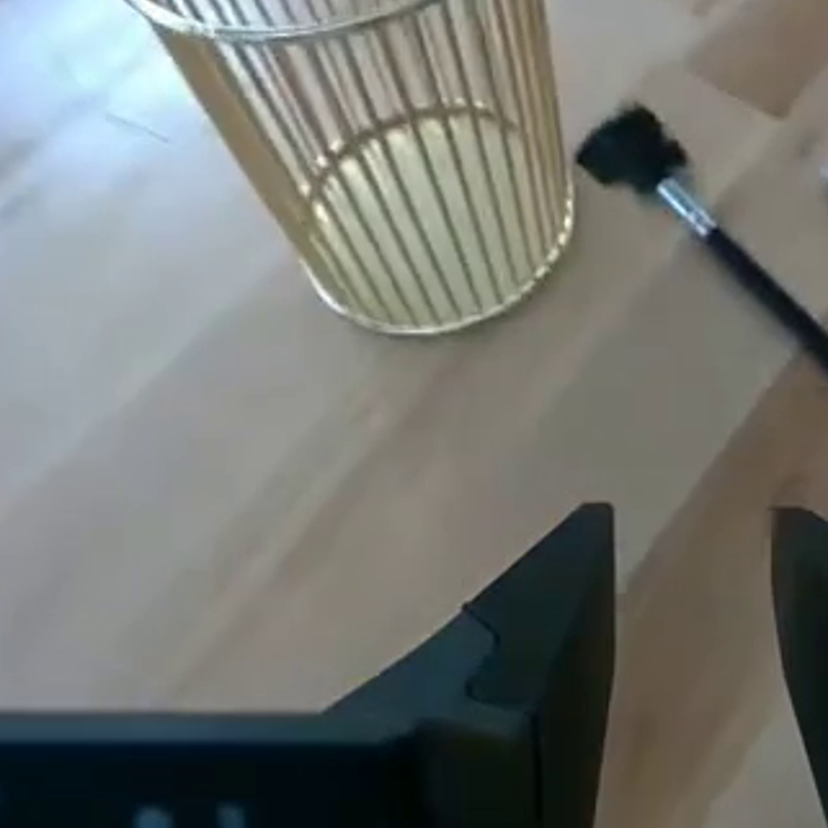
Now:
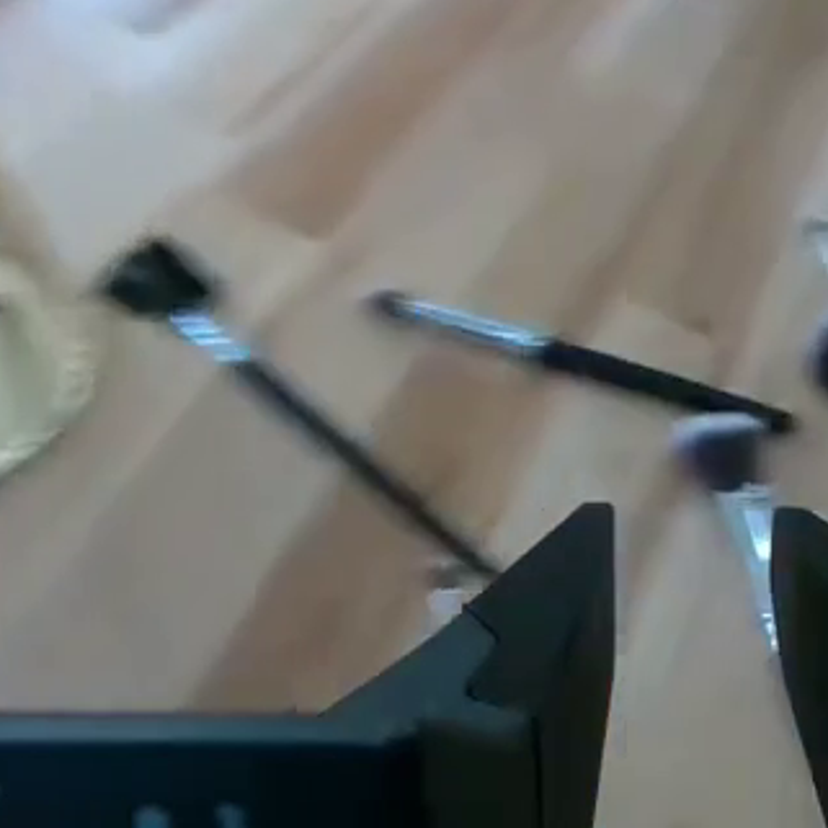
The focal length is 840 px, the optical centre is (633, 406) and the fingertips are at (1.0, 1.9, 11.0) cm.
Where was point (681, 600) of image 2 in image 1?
out of view
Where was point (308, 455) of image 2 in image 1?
[766, 329]
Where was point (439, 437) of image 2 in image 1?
out of view
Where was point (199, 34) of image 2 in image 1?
out of view
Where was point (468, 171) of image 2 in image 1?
out of view
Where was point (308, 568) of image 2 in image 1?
[767, 439]
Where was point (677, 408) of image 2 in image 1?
out of view
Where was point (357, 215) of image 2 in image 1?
[814, 95]
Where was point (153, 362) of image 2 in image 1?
[626, 226]
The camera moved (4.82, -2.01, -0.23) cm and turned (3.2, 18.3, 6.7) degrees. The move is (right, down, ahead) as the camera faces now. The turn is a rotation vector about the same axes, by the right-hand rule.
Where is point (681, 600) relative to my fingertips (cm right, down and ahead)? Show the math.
Match in image 1: out of view, so can't triangulate
Depth by eye ≈ 22.1 cm
Right of the camera = (x - centre x) * depth / focal length = (681 - 633) * 22.1 / 840 = 1.3 cm
Down from the camera = (y - centre y) * depth / focal length = (600 - 406) * 22.1 / 840 = 5.1 cm
Offset = (right, down, depth) - fingertips = (1.3, 5.1, 22.1) - (1.0, 1.9, 11.0) = (0.3, 3.2, 11.1) cm
Would closing now pinch that exact spot? no
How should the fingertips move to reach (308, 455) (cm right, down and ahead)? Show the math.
Match in image 1: (766, 329)
Lens distortion: small
Corrected for the turn = (766, 329) rotated by (-3.2, -18.3, -6.7) degrees = (489, 377)
Disparity in x = 489 - 308 = 181 px
Pixels from centre = 489 - 633 = -144 px
Depth = (focal length * move right - pixels from centre * move ahead) / disparity = (840 * 4.82 - (-144) * (-0.23)) / 181 = (4048.8 - 33.12) / 181 = 4015.68 / 181 = 22.2 cm
Right of the camera = (x - centre x) * depth / focal length = (308 - 633) * 22.2 / 840 = -8.6 cm
Down from the camera = (y - centre y) * depth / focal length = (455 - 406) * 22.2 / 840 = 1.3 cm
Offset = (right, down, depth) - fingertips = (-8.6, 1.3, 22.2) - (1.0, 1.9, 11.0) = (-9.6, -0.6, 11.2) cm
Would closing now pinch that exact spot? no
